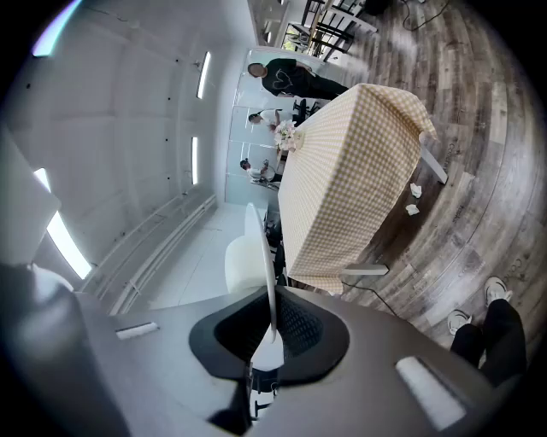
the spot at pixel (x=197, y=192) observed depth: 4.3 m
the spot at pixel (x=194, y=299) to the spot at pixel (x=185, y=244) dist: 1.6 m
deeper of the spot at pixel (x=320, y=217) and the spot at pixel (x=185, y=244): the spot at pixel (x=185, y=244)
